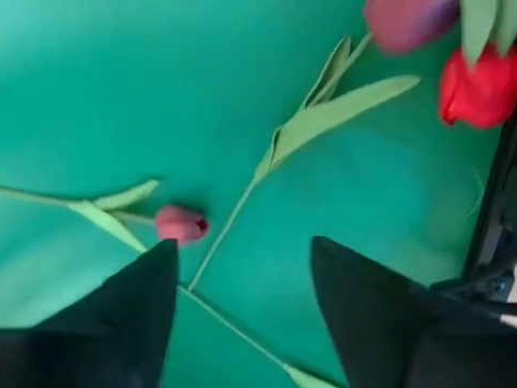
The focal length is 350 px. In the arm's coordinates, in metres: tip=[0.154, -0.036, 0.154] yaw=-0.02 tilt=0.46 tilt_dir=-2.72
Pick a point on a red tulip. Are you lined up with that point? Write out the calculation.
Red tulip: at (479, 89)
Where the gripper would land: (325, 107)
Error right in the picture ≈ 0.076 m
Error up in the picture ≈ 0.025 m
Picture right, in the arm's axes = (cos(yaw), sin(yaw)) = (cos(-0.02), sin(-0.02)) = (1.000, -0.020)
Picture up, in the arm's axes = (-sin(yaw), cos(yaw)) = (0.020, 1.000)
Move = error right · picture right + error up · picture up = 0.076 · (1.000, -0.020) + 0.025 · (0.020, 1.000) = (0.076, 0.023) m
New position = tip + move = (0.154, -0.036) + (0.076, 0.023) = (0.230, -0.013) m
Distance to move = √(0.076² + 0.023²) = 0.079 m
Lined up (within 0.02 m)? 0.079 ≥ 0.02, so no
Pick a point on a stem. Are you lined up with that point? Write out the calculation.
Stem: at (254, 181)
Where the gripper would land: (325, 107)
Error right in the picture ≈ -0.045 m
Error up in the picture ≈ -0.068 m
Picture right, in the arm's axes = (cos(yaw), sin(yaw)) = (cos(-0.02), sin(-0.02)) = (1.000, -0.020)
Picture up, in the arm's axes = (-sin(yaw), cos(yaw)) = (0.020, 1.000)
Move = error right · picture right + error up · picture up = -0.045 · (1.000, -0.020) + (-0.068) · (0.020, 1.000) = (-0.046, -0.067) m
New position = tip + move = (0.154, -0.036) + (-0.046, -0.067) = (0.108, -0.103) m
Distance to move = √((-0.046)² + (-0.067)²) = 0.081 m
Lined up (within 0.02 m)? 0.081 ≥ 0.02, so no
